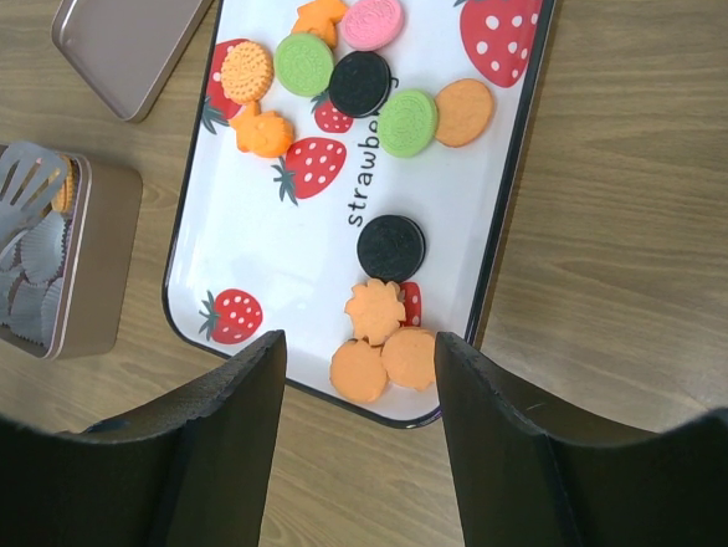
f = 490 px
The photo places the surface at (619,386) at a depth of twenty-seven centimetres.
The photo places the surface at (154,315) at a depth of forty-four centimetres.
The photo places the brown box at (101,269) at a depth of forty-three centimetres.
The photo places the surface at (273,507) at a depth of thirty-seven centimetres.
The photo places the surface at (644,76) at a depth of twenty-seven centimetres.
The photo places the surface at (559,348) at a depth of twenty-eight centimetres.
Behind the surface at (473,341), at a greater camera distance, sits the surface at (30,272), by nineteen centimetres.
